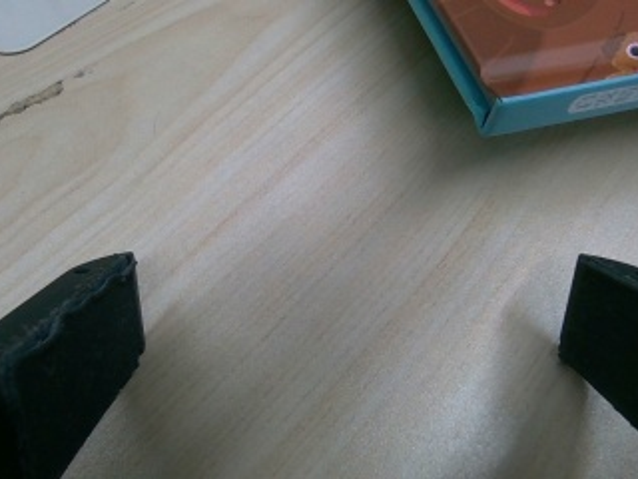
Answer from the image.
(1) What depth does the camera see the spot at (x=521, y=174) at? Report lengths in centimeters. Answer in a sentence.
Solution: The camera is separated from the spot at (x=521, y=174) by 12.0 centimeters.
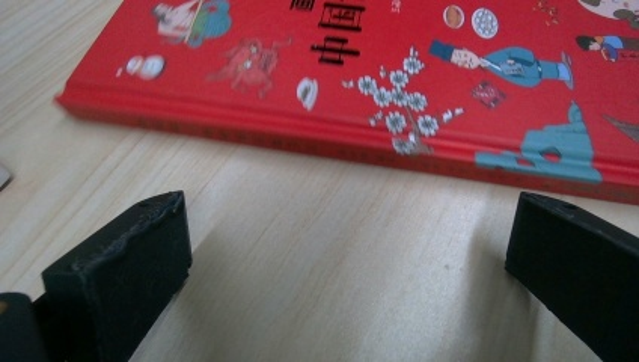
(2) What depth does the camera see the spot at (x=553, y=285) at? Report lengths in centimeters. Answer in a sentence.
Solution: The camera is separated from the spot at (x=553, y=285) by 7.2 centimeters.
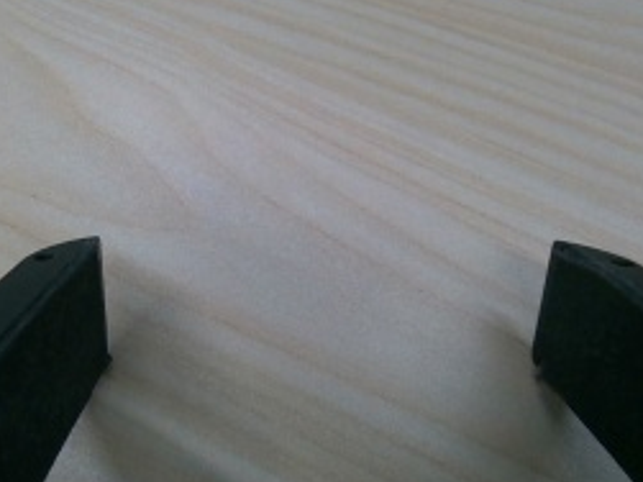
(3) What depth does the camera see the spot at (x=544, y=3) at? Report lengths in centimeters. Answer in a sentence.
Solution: The camera is separated from the spot at (x=544, y=3) by 15.4 centimeters.
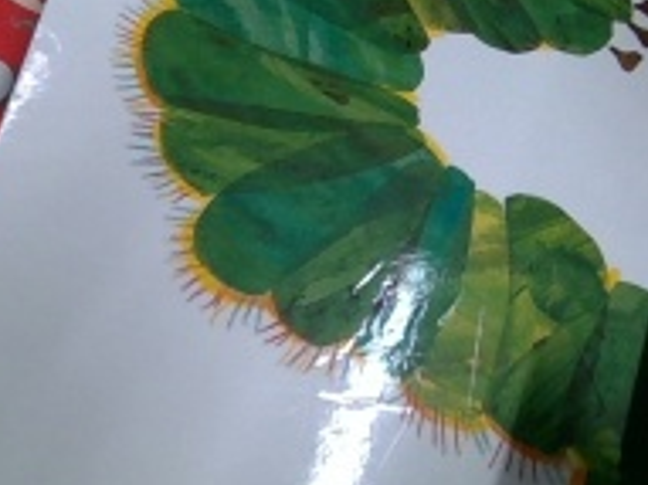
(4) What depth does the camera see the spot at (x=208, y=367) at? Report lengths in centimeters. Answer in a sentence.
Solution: The camera is separated from the spot at (x=208, y=367) by 8.0 centimeters.
